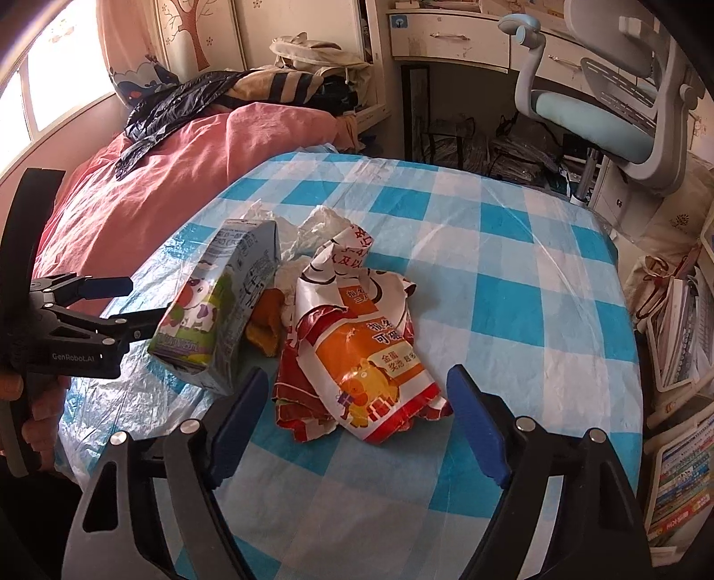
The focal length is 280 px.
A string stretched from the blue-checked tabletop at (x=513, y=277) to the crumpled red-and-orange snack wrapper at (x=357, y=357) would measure 14.5 cm.
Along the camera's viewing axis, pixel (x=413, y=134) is 105.3 cm out.
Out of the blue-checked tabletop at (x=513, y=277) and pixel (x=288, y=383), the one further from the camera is the blue-checked tabletop at (x=513, y=277).
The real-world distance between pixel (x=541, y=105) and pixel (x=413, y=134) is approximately 76.3 cm.
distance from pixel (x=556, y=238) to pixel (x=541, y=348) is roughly 13.9 cm
